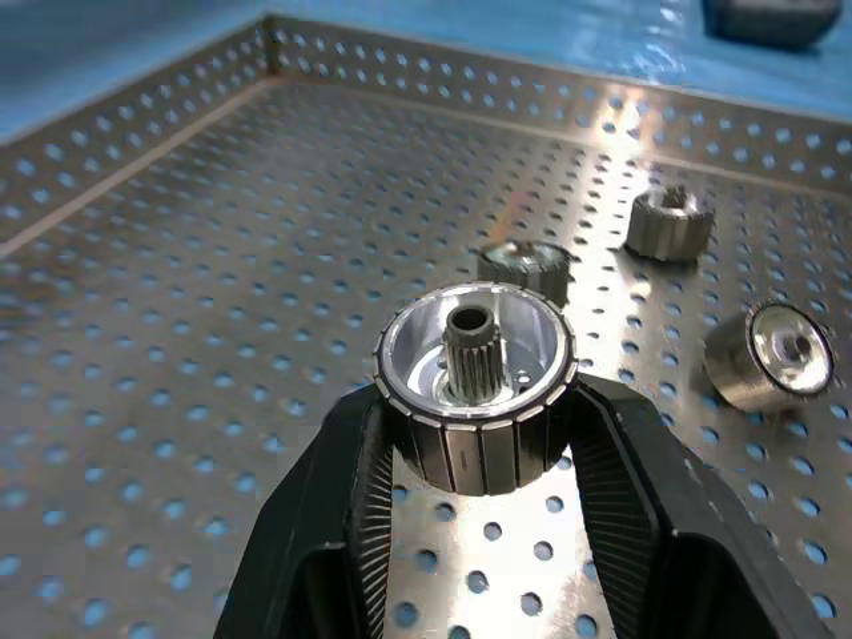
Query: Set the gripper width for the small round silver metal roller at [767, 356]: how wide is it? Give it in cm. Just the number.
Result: 4.2
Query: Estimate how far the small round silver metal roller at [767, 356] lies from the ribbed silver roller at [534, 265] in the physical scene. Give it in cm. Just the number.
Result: 8.9
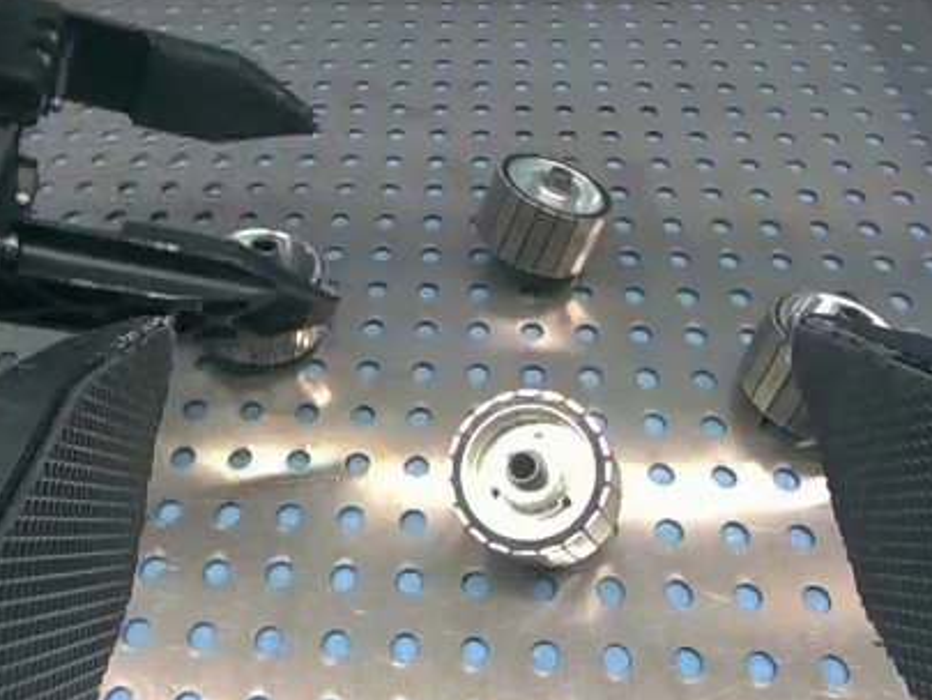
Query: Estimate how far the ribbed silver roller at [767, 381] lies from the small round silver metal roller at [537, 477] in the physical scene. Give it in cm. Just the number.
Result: 7.4
